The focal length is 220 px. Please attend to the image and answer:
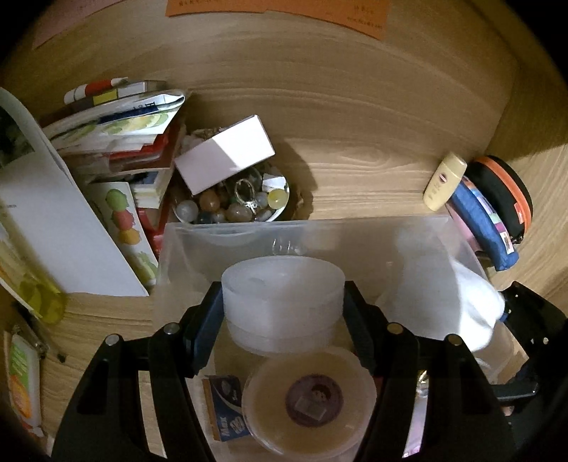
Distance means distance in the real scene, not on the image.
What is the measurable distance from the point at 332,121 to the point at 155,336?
0.242 metres

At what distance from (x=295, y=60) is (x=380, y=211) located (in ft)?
0.720

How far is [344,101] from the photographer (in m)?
0.198

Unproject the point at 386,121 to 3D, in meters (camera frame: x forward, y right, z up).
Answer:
(0.223, 0.125, 0.132)

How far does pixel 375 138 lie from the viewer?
0.240 meters

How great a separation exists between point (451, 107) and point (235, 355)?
0.394 m

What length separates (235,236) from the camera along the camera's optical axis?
14.2 cm

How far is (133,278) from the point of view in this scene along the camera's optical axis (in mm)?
145

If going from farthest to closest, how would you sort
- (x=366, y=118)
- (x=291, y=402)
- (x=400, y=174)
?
1. (x=400, y=174)
2. (x=366, y=118)
3. (x=291, y=402)

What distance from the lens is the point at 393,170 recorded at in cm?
28.4

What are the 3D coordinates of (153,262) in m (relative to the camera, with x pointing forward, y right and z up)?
(0.155, -0.108, -0.027)

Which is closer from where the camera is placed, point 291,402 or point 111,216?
point 291,402

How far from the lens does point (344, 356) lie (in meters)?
0.096

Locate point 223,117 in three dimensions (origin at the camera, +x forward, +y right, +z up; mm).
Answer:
(189, -60, 111)

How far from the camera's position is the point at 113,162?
0.084 metres

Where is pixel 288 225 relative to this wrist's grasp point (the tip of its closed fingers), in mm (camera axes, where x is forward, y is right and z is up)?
(14, 3, 37)

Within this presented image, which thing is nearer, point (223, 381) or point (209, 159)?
point (223, 381)

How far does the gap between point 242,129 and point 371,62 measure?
160mm

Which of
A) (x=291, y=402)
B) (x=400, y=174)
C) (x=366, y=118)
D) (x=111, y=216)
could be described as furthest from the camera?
(x=400, y=174)

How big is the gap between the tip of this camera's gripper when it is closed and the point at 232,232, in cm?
4.7

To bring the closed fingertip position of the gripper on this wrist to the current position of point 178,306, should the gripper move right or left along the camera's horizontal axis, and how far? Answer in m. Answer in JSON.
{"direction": "left", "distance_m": 0.062}

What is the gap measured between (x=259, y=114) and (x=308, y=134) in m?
0.060

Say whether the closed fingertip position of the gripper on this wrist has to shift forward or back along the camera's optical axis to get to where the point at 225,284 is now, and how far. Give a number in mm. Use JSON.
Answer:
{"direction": "back", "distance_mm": 29}

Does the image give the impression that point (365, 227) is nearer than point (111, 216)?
No

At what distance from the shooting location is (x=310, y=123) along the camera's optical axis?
0.703 feet

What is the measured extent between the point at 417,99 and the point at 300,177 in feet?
0.618

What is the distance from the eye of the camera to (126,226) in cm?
12.5
